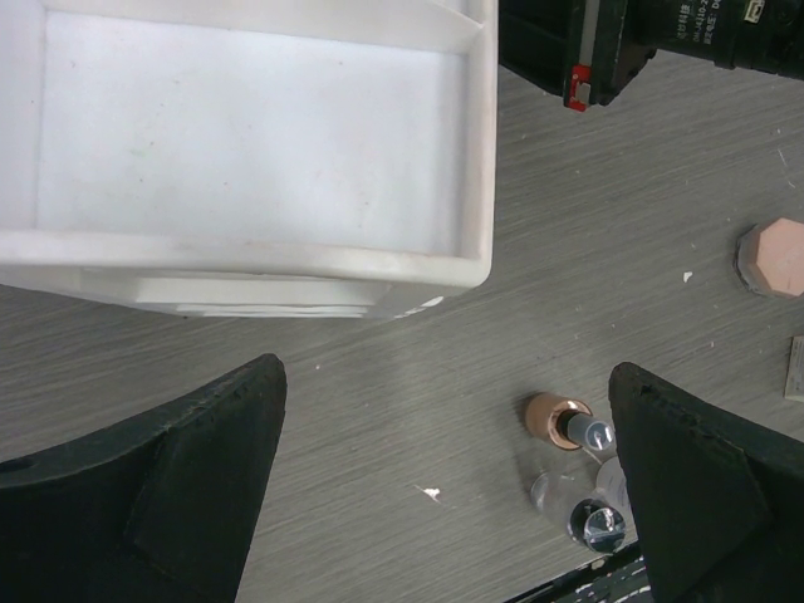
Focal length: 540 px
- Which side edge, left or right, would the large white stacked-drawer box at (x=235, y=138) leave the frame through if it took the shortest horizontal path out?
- left
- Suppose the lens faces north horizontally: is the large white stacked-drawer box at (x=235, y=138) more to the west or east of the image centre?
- west
